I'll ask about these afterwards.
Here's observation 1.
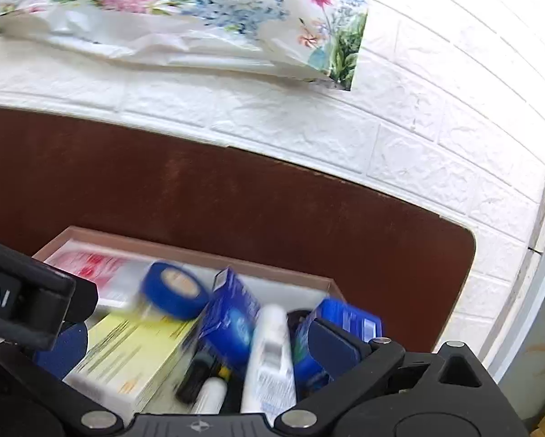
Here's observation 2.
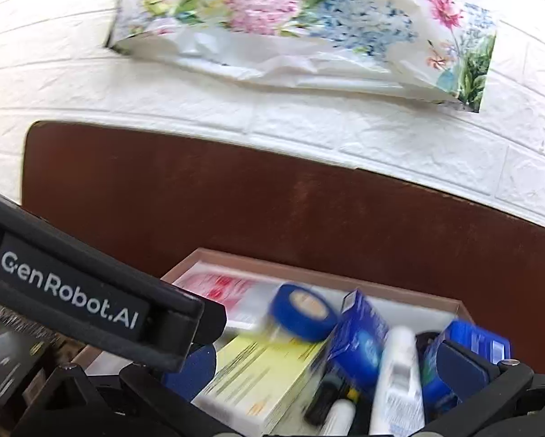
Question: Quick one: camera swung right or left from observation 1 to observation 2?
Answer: left

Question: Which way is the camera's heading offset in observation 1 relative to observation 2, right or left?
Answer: right

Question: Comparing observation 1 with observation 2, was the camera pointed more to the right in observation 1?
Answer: yes

